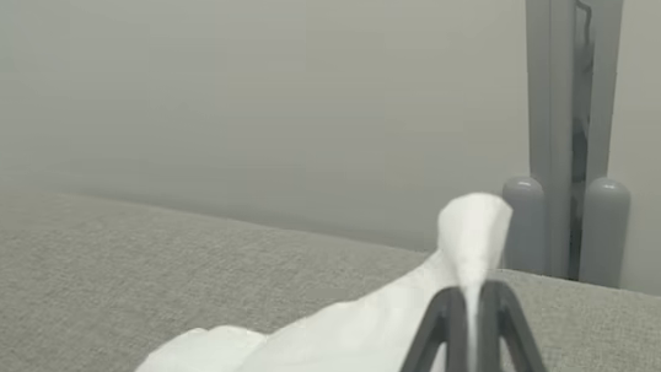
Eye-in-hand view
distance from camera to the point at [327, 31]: 0.55 m
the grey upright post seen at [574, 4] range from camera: 0.42 m
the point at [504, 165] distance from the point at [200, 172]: 0.37 m
